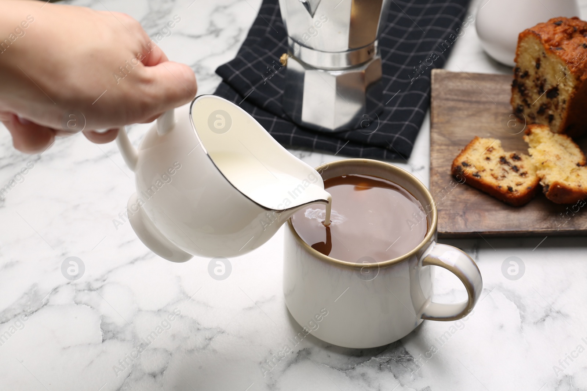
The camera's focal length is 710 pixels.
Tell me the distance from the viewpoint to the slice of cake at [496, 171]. around 0.56 m
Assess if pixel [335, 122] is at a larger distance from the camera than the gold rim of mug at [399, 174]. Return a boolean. true
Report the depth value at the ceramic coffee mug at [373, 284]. around 0.41 m
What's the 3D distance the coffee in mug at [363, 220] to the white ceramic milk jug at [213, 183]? around 0.13 m
